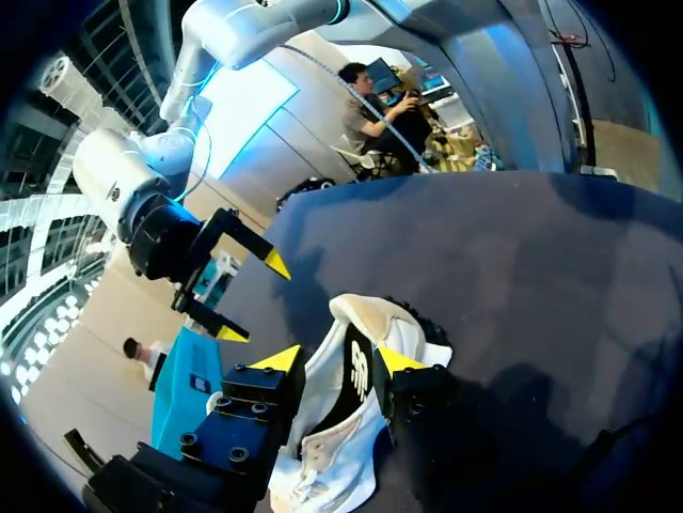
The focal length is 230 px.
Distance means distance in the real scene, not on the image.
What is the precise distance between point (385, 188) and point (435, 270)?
25.9 centimetres

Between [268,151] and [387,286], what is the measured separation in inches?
81.45

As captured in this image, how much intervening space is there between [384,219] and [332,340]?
266 mm

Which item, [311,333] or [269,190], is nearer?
[311,333]

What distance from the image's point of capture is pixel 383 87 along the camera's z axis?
174.7 centimetres

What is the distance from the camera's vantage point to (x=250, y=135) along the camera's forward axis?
4.957ft

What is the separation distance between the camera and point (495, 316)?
180mm

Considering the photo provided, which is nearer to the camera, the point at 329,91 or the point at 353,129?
the point at 353,129

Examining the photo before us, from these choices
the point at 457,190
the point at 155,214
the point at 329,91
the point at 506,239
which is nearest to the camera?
the point at 155,214

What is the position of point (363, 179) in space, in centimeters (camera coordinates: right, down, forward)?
(22.4, -78.9, 205.3)

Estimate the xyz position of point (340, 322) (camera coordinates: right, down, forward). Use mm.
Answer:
(1, 53, 195)

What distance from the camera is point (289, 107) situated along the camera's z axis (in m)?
1.712

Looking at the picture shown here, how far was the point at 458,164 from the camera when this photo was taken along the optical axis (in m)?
1.513

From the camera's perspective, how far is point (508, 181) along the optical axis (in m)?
0.243

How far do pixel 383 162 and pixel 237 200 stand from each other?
145.4 cm

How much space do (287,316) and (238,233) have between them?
0.258 m

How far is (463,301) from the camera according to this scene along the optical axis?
0.216 m

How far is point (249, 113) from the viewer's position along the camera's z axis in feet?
4.528

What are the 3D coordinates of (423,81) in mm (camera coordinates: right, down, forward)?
(742, -1602, 1436)

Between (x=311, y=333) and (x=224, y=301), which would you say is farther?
(x=224, y=301)

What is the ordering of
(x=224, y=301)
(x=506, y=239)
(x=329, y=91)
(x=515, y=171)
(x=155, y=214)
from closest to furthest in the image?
1. (x=155, y=214)
2. (x=506, y=239)
3. (x=515, y=171)
4. (x=224, y=301)
5. (x=329, y=91)

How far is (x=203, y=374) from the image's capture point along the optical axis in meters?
0.444

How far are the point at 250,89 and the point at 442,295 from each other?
1846 mm
